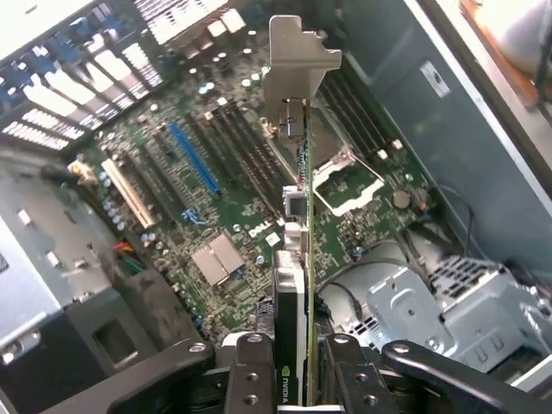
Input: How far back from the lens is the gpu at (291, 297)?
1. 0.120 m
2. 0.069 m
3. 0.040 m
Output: 1
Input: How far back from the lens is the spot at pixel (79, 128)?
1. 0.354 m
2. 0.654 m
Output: 1
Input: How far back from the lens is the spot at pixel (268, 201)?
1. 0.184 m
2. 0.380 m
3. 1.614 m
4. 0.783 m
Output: 2
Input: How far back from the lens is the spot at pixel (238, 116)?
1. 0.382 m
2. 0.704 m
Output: 1
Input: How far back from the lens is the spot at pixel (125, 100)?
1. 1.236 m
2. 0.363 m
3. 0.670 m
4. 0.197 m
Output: 2
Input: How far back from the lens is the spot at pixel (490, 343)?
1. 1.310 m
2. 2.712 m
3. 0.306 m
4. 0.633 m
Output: 3
